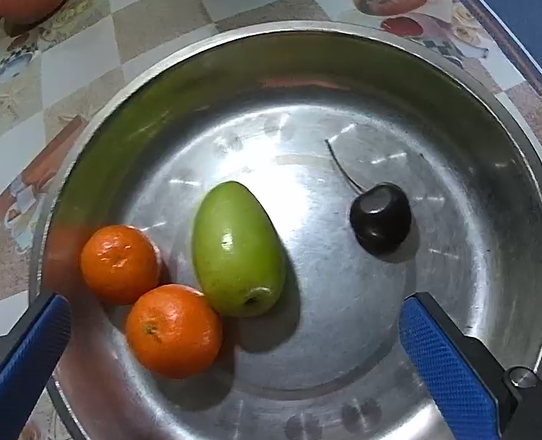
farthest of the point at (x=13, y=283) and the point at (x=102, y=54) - The point at (x=102, y=54).
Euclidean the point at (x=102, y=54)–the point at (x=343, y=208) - 19.3 cm.
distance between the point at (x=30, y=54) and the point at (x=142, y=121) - 16.5 cm.
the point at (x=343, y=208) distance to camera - 18.0 cm.
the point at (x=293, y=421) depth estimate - 15.5 cm.
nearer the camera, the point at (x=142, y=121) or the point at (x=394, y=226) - The point at (x=394, y=226).
